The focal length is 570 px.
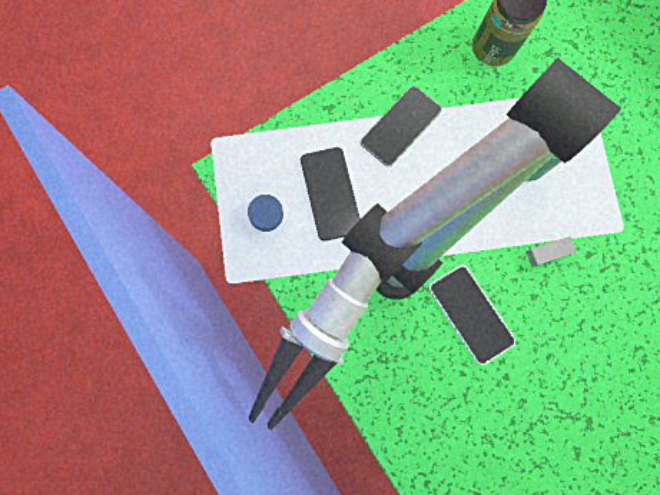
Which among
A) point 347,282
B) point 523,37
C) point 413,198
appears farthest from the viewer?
point 523,37

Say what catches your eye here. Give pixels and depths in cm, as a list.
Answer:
- phone (471,315): 95.7 cm
- cylinder (265,212): 95.6 cm
- block (550,251): 96.5 cm

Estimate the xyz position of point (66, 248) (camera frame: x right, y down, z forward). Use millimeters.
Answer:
(-770, 2, 1625)

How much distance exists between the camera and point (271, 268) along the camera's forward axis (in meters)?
0.964

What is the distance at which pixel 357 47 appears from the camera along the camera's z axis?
1787 millimetres

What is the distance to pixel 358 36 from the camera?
5.887ft

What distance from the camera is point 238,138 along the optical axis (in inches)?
39.56

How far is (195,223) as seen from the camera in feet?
5.437

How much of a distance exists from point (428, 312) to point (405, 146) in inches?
11.39

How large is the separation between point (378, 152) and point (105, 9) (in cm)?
126.0

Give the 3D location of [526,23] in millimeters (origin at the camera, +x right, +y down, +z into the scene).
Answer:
(308, -353, 922)

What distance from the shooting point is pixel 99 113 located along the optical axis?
5.604 ft

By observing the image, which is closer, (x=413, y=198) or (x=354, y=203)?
(x=413, y=198)

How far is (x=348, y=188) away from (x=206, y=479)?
97.6cm

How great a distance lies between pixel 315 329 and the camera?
0.669m

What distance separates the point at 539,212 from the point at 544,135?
50.9 cm

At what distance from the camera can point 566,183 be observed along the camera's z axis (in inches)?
40.00

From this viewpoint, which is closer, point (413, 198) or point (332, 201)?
point (413, 198)
